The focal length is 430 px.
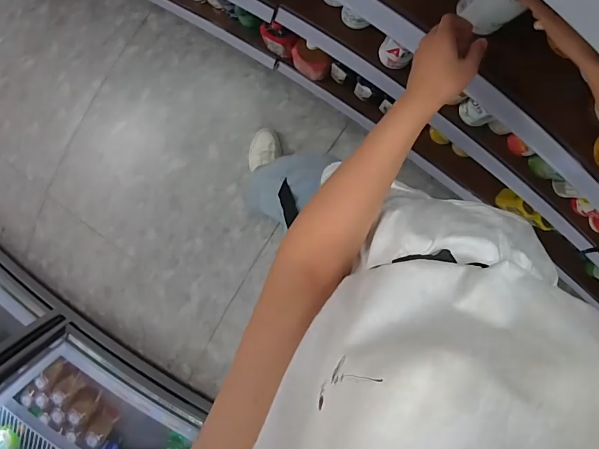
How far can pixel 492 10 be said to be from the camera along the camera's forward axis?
431mm

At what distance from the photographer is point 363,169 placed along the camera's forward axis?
0.380 meters

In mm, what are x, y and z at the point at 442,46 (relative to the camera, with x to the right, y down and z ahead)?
(141, -197, 417)

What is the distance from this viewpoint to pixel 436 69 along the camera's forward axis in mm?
414

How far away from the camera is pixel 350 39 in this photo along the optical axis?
2.632 feet

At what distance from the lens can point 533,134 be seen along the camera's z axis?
21.31 inches

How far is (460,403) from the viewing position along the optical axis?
199 millimetres

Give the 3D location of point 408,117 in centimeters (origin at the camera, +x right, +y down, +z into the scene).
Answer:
(10.3, -10.8, 40.8)

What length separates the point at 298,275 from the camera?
34.0 centimetres

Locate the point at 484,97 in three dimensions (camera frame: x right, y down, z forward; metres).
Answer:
(0.251, -0.190, 0.553)

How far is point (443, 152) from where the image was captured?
1.069 meters

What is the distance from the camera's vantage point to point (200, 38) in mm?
1246
